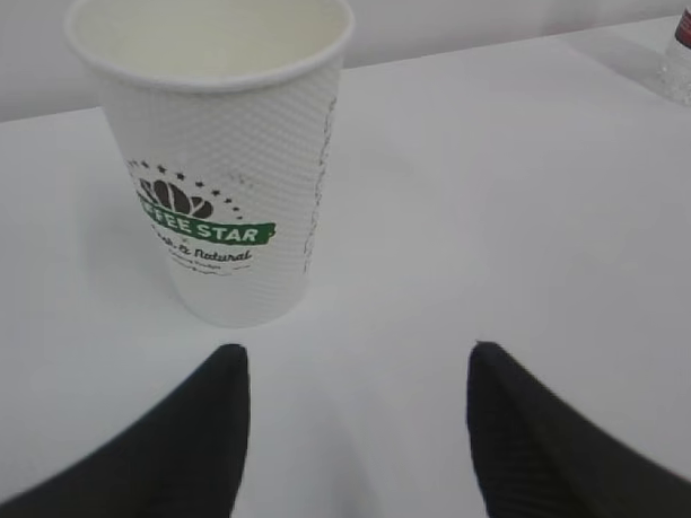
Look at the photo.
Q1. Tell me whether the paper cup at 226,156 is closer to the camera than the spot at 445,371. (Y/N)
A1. Y

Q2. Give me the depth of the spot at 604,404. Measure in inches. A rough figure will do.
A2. 8 inches

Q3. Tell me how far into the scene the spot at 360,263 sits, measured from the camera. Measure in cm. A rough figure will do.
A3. 26 centimetres

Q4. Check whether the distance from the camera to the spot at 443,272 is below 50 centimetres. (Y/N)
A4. Y

